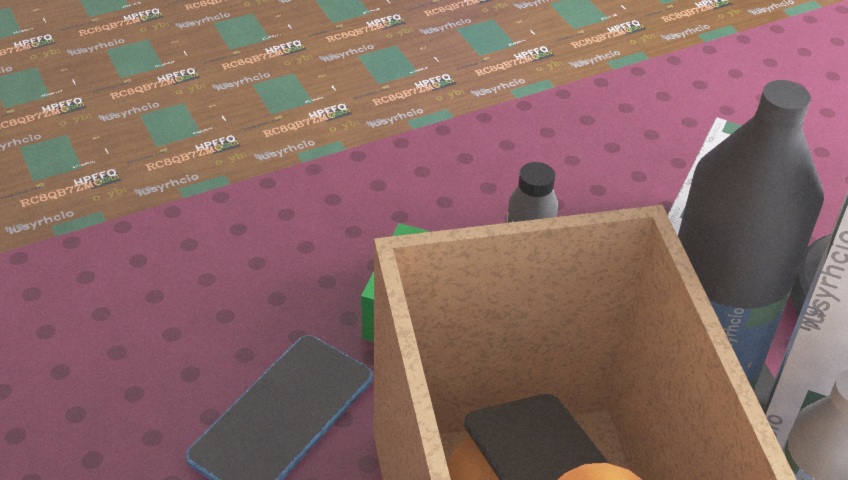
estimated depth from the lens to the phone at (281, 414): 94.3 cm
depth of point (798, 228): 78.9 cm
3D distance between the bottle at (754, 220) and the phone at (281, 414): 39.6 cm
